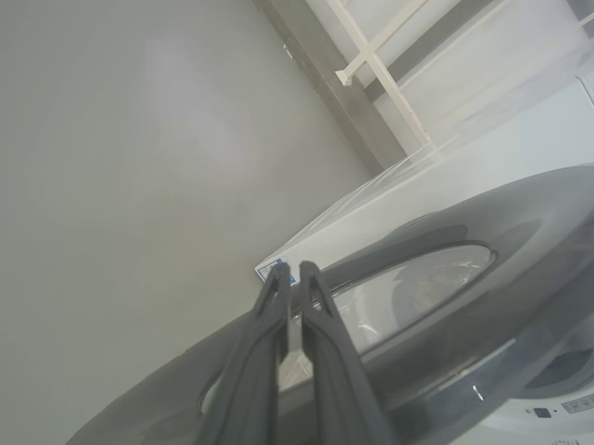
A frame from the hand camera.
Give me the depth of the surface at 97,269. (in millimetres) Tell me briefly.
The surface at 97,269 lies at roughly 613 millimetres from the camera.
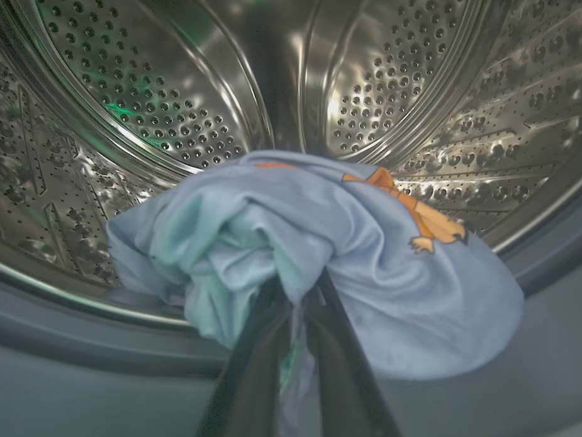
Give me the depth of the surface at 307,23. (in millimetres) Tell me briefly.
The surface at 307,23 lies at roughly 322 millimetres from the camera.
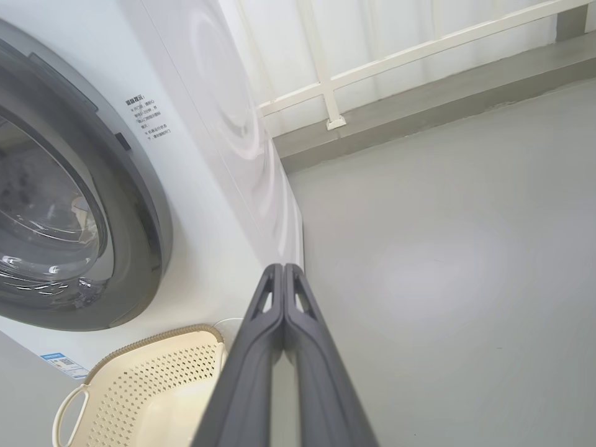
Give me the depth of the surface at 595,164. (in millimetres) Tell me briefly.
The surface at 595,164 lies at roughly 760 millimetres from the camera.
